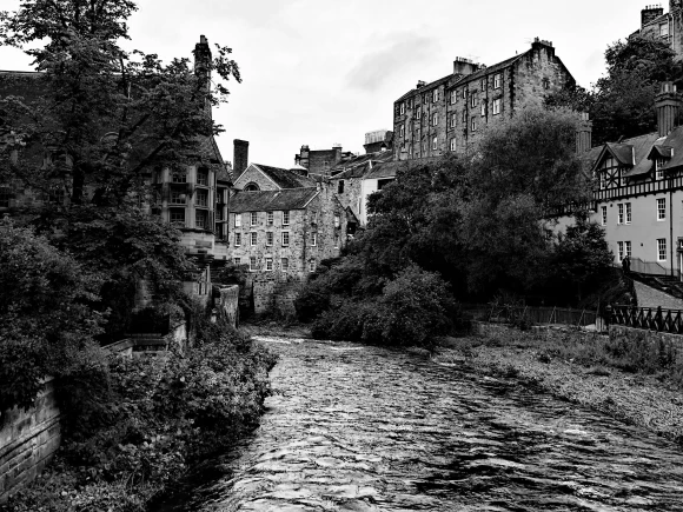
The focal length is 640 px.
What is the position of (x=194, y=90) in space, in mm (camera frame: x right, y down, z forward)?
(-4483, -5073, 19269)

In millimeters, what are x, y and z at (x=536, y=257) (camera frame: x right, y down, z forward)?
(11995, 67, 39651)

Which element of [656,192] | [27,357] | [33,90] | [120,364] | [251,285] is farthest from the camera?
[251,285]

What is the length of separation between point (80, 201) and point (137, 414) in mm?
7463

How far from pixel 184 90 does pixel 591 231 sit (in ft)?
107

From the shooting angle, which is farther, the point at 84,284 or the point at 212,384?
the point at 212,384

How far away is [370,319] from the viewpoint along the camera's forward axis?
44840mm

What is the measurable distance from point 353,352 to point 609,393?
17.8 meters

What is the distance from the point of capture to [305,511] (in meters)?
12.2

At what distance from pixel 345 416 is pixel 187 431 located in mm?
6265

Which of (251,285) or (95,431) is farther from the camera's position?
(251,285)

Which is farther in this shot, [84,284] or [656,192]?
[656,192]

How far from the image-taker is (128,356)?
18.1 meters

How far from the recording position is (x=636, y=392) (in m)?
23.5

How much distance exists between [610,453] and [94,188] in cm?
1752

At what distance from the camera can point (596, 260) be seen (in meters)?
40.7

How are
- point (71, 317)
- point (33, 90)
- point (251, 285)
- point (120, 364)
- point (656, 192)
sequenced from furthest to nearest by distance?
point (251, 285) > point (656, 192) > point (33, 90) > point (120, 364) > point (71, 317)

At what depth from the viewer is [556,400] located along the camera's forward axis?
2365cm

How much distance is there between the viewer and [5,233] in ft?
38.6

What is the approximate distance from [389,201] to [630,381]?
27599 mm

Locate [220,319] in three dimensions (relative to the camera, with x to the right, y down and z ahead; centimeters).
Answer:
(-666, 350, 3501)

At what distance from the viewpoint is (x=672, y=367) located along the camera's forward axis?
25985mm

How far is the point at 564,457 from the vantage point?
52.8 ft
